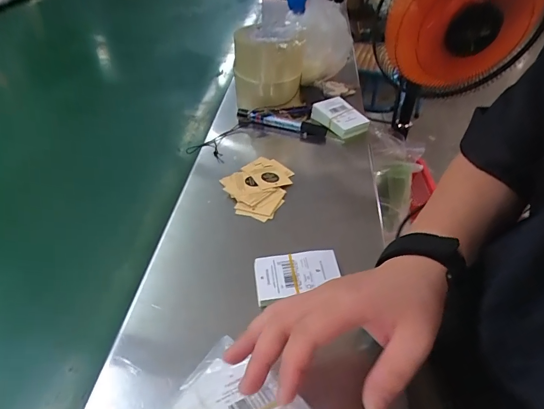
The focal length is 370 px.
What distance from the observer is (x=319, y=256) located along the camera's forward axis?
0.366 metres

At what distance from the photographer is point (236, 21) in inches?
51.21

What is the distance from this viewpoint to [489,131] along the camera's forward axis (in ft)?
1.145

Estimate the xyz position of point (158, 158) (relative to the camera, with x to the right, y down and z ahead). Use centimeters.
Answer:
(-42.1, -17.0, 138.2)

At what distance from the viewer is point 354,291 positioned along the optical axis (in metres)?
0.235

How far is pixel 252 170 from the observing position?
47.5 cm

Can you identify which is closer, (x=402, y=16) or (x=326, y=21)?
(x=326, y=21)

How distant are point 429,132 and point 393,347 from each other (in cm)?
157.6

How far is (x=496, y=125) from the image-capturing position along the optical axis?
1.126 ft

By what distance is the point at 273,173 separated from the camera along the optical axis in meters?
0.474

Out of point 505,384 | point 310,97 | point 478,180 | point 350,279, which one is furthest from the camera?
point 310,97

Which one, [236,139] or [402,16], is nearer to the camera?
[236,139]

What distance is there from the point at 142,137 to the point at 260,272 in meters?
0.985

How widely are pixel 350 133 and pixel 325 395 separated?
1.231ft

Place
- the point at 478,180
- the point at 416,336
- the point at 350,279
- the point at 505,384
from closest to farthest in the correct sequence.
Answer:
the point at 416,336
the point at 350,279
the point at 505,384
the point at 478,180

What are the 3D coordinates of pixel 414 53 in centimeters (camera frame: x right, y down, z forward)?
(27.1, -28.7, 70.7)

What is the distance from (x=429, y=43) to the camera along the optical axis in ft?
2.254

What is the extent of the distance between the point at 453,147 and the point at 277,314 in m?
1.692

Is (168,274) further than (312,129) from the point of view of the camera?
Yes

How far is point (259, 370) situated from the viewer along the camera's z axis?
221 millimetres

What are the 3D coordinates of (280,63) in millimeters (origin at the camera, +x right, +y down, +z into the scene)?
(12, -202, 534)

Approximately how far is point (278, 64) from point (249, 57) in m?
0.054

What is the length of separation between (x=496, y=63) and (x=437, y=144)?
3.203 feet
